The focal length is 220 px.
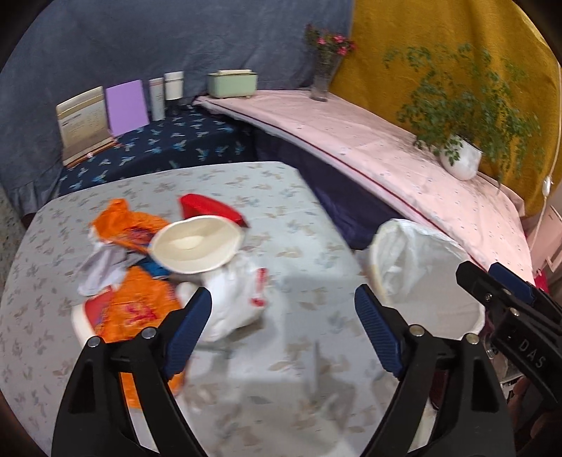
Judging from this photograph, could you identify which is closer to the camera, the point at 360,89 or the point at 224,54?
the point at 224,54

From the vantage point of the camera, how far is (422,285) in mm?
395

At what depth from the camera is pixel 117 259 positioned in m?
0.197

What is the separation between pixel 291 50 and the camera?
0.841 m

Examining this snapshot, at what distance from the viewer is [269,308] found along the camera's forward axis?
0.227 metres

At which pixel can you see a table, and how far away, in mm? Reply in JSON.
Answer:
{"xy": [281, 197], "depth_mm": 371}

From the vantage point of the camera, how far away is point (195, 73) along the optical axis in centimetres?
71.4

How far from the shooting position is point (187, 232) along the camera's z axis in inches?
7.10

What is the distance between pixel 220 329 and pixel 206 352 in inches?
1.66

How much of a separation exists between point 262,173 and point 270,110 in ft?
1.258

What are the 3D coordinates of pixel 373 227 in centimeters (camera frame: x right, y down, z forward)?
(28.7, -0.2, 63.7)

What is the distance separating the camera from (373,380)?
0.172 metres

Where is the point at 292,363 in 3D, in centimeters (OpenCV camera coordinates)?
(1.1, 13.5, 18.5)

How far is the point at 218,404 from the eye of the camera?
14.5 centimetres

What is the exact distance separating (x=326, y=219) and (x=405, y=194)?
18.7cm

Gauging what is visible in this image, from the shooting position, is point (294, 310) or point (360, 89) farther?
point (360, 89)

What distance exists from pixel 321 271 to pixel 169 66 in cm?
96.2

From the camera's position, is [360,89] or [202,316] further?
[360,89]
